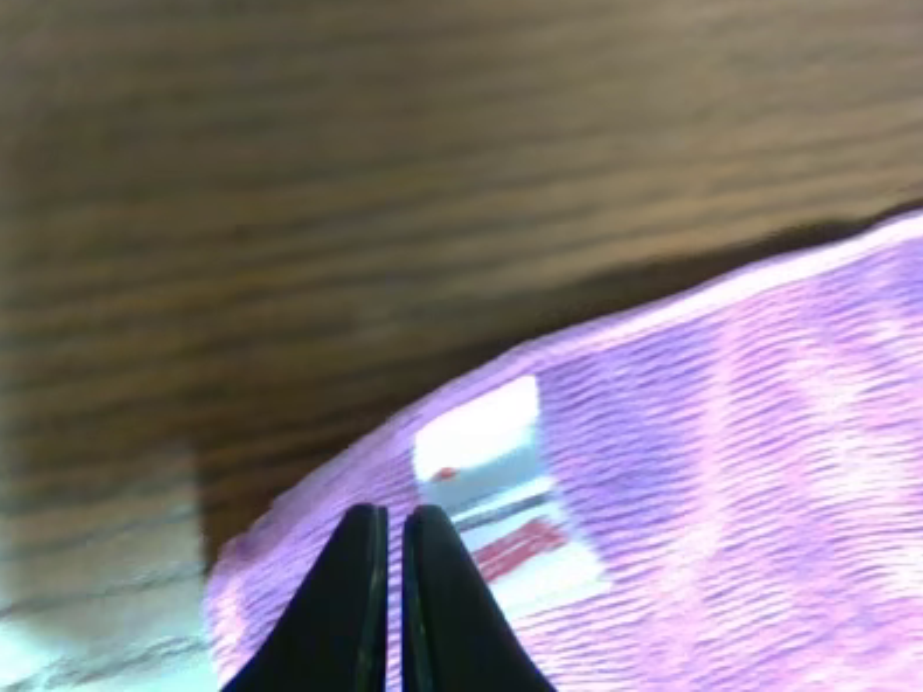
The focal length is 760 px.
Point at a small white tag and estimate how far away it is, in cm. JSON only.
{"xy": [475, 457], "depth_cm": 12.3}
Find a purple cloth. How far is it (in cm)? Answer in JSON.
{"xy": [840, 457], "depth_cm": 14.2}
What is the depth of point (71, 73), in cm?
11.1
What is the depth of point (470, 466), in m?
0.122
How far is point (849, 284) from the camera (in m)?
0.145
